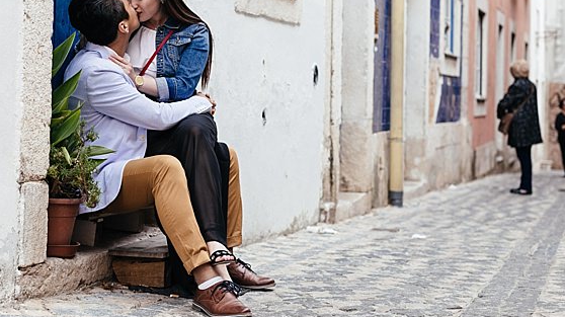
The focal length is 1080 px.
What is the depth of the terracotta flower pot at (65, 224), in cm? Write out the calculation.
Edge pixels: (63, 198), (63, 245)
True size ≈ 20.5 cm
Apparent size = 245 − 198 = 47 px
Distance from the camera = focal length × true size / apparent size = 1080 × 20.5 / 47 = 471.1 cm
